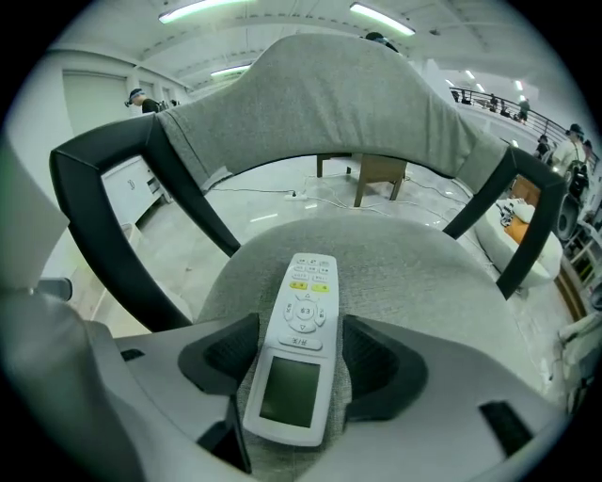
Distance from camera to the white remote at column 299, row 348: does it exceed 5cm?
Yes.
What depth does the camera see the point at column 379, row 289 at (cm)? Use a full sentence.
The point at column 379, row 289 is at a depth of 13.6cm.
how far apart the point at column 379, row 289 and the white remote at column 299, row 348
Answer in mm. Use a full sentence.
The direct distance between the point at column 379, row 289 and the white remote at column 299, row 348 works out to 98mm.
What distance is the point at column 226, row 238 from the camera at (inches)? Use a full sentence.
From the viewpoint of this photo, the point at column 226, row 238 is 8.6in away.
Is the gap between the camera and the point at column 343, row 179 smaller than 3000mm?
Yes.
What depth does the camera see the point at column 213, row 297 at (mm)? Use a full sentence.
The camera is separated from the point at column 213, row 297 by 149mm.
